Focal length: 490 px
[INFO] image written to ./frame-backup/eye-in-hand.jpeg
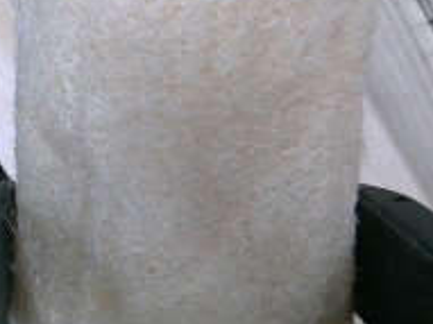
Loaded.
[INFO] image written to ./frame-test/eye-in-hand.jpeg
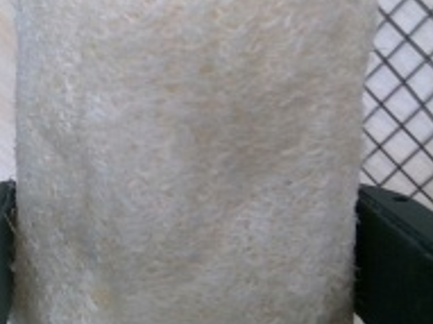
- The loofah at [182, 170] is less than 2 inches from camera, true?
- nope
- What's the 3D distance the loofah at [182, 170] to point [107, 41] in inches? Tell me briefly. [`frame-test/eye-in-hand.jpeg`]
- 0.8 inches or so.
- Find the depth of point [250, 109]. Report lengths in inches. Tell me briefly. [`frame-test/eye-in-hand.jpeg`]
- Depth: 2.7 inches.
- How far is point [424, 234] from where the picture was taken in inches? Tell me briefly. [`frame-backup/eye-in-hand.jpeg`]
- The camera is 3.2 inches from point [424, 234].
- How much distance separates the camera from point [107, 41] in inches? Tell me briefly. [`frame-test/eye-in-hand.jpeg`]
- Roughly 2.5 inches.
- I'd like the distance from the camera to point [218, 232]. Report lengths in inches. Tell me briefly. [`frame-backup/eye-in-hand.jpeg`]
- The camera is 2.8 inches from point [218, 232].
